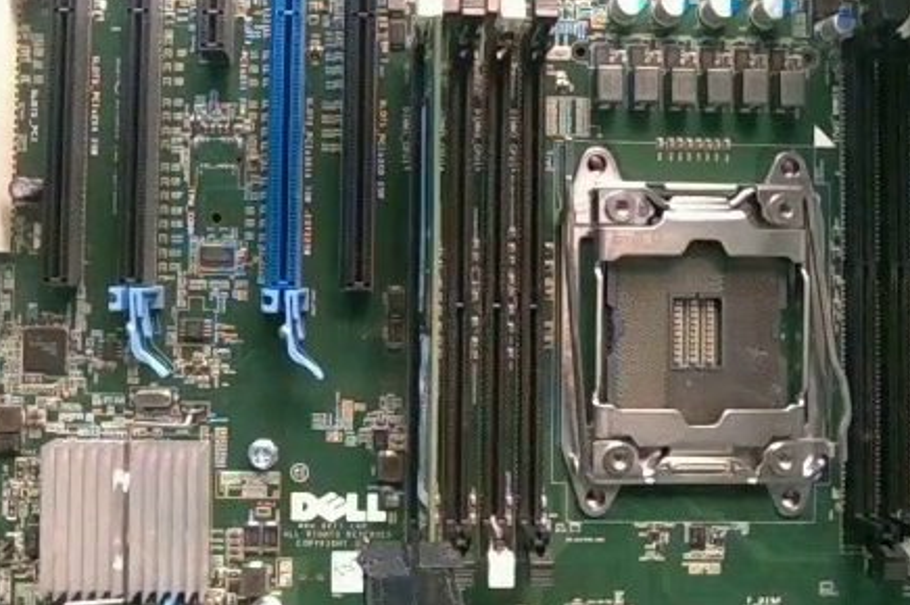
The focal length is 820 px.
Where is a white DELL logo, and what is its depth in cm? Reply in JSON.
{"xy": [332, 507], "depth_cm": 23.2}
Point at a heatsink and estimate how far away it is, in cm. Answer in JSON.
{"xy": [124, 533], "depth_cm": 22.4}
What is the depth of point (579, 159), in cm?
23.7
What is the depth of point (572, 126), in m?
0.237
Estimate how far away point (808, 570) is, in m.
0.234
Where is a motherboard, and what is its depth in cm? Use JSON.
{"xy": [405, 190], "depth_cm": 23.6}
